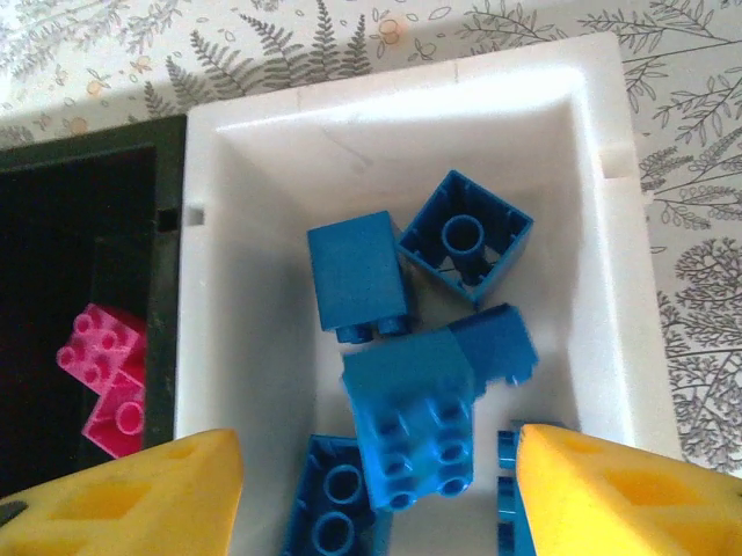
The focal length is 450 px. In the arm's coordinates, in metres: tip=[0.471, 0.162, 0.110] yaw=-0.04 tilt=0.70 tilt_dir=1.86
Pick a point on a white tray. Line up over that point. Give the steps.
White tray: pixel (531, 121)
Going straight down, the gripper lands at: (411, 431)
Gap right in the image ≈ 0.040 m
Gap up in the image ≈ 0.086 m
Image right, in the arm's axes = (cos(yaw), sin(yaw)) = (cos(-0.04), sin(-0.04)) = (0.999, -0.040)
Image up, in the arm's axes = (-sin(yaw), cos(yaw)) = (0.040, 0.999)
Move = gap right × image right + gap up × image up = 0.040 × (0.999, -0.040) + 0.086 × (0.040, 0.999) = (0.043, 0.084) m
New position = tip + move = (0.471, 0.162) + (0.043, 0.084) = (0.514, 0.246) m
Distance to move = √(0.043² + 0.084²) = 0.094 m
Lined up before the move (within 0.02 m)? 0.094 ≥ 0.02, so no
